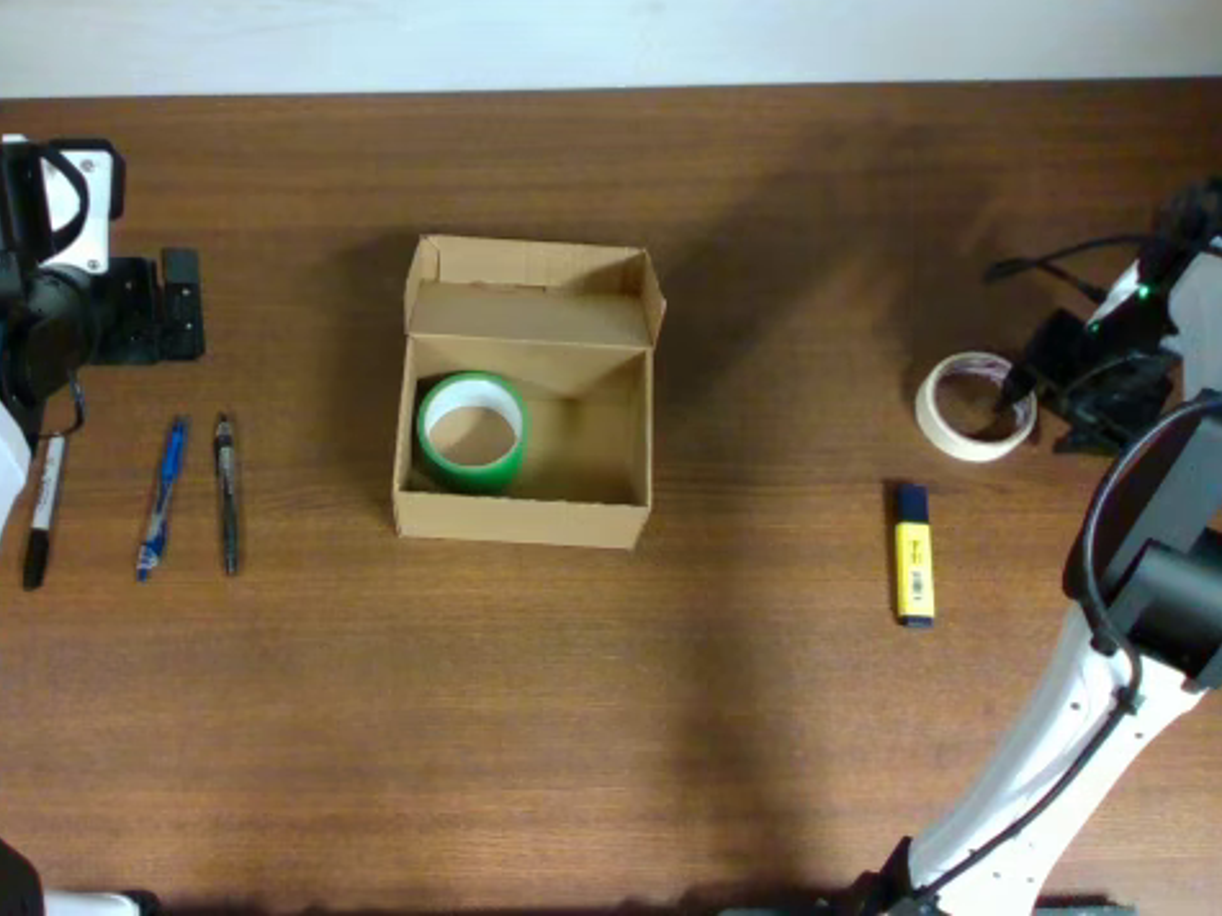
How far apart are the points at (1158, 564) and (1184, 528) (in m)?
0.022
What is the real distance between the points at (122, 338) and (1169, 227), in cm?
64.5
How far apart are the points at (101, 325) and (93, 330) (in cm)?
1.2
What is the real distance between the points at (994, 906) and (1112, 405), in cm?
38.8
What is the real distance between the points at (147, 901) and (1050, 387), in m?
0.716
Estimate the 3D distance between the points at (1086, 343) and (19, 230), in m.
0.717
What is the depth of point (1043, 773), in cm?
63.1
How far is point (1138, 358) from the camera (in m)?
0.799
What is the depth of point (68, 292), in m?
0.644
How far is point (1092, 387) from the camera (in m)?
0.845
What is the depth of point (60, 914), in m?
0.579
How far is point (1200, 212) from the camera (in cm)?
72.9
